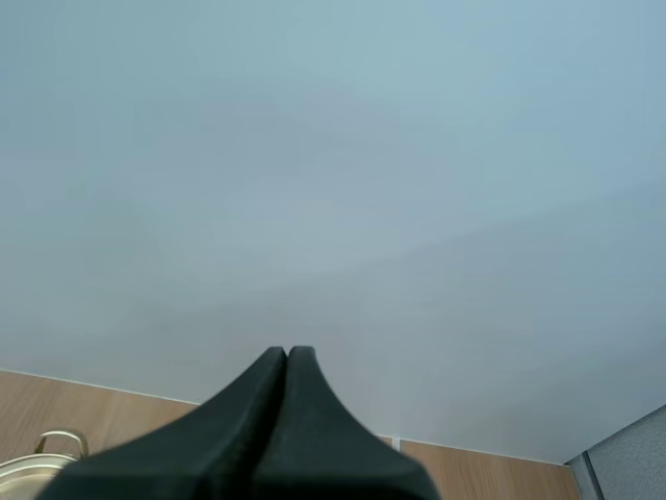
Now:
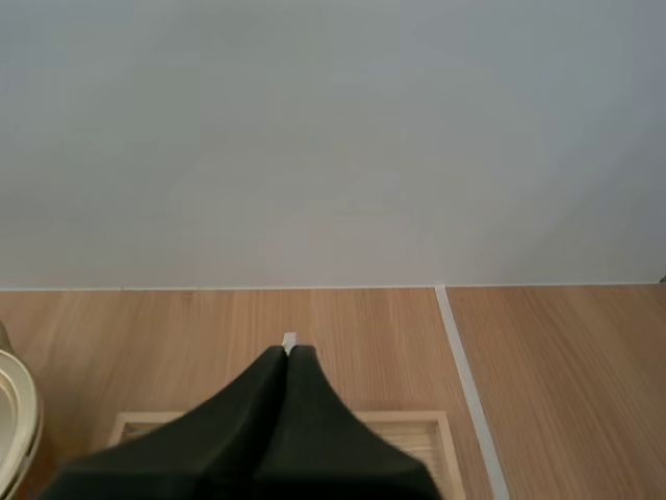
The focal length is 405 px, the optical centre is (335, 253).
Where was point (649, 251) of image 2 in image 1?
[555, 448]
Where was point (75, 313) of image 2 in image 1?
[124, 413]
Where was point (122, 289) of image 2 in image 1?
[160, 396]
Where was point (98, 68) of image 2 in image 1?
[192, 306]
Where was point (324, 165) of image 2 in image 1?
[325, 368]
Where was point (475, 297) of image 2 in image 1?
[420, 453]
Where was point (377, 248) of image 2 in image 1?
[353, 411]
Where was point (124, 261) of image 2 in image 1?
[168, 384]
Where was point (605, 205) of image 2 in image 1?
[520, 420]
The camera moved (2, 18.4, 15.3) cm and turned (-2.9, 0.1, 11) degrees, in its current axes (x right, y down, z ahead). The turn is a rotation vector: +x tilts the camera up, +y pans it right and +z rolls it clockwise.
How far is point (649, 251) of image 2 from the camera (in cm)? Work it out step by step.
Same point in image 1: (555, 448)
Lens distortion: small
Without the rotation = (555, 448) rotated by (2.9, -0.1, -11) degrees = (580, 379)
Disparity in y = 379 - 251 = 128 px
Pixels from centre = 379 - 253 = 126 px
Depth = (focal length * move down - pixels from centre * move ahead) / disparity = (405 * 18.4 - 126 * 15.3) / 128 = (7452 - 1927.8) / 128 = 5524.2 / 128 = 43.2 cm
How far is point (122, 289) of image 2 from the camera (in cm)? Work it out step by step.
Same point in image 1: (160, 396)
Lens distortion: small
Without the rotation = (160, 396) rotated by (2.9, -0.1, -11) degrees = (190, 404)
Disparity in y = 404 - 289 = 115 px
Pixels from centre = 404 - 253 = 151 px
Depth = (focal length * move down - pixels from centre * move ahead) / disparity = (405 * 18.4 - 151 * 15.3) / 115 = (7452 - 2310.3) / 115 = 5141.7 / 115 = 44.7 cm
